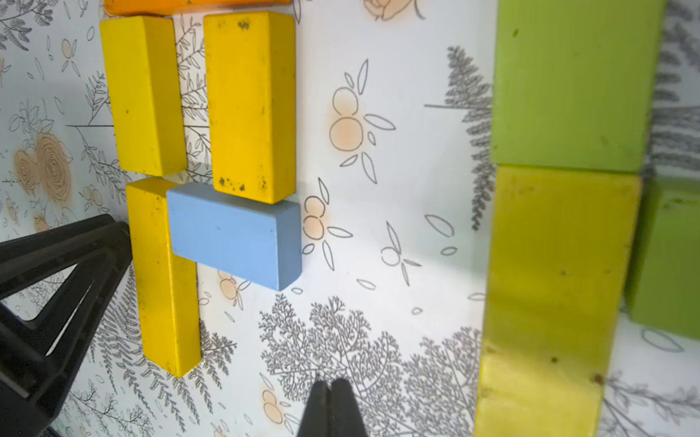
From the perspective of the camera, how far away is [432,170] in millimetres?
118

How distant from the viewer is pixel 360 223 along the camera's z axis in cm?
13.5

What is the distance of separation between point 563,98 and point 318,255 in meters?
0.095

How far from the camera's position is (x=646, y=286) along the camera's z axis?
89 mm

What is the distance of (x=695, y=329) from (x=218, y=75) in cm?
14.3

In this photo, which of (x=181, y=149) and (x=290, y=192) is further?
(x=181, y=149)

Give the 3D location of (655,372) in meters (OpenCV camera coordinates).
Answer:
(0.078, 0.036, 0.107)

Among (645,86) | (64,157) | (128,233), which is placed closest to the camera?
(645,86)

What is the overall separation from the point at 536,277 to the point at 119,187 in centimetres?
20.2

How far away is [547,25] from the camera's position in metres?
0.082

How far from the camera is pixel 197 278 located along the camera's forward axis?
18.8 centimetres

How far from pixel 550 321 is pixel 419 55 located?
0.075m

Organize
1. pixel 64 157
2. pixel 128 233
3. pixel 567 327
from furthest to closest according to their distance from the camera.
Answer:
pixel 64 157 → pixel 128 233 → pixel 567 327

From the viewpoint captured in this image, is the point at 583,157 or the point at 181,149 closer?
the point at 583,157

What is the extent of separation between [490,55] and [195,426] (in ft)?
0.774

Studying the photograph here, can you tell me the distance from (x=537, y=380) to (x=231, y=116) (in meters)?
0.119

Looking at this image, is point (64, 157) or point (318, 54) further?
point (64, 157)

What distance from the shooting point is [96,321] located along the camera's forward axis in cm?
17.2

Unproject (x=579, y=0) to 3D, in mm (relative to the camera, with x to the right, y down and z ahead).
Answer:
(47, -42, 78)

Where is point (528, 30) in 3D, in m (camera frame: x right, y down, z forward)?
(0.039, -0.039, 0.084)

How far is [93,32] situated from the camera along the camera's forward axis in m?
0.175

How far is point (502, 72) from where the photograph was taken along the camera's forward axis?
89 millimetres

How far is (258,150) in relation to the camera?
0.128 m
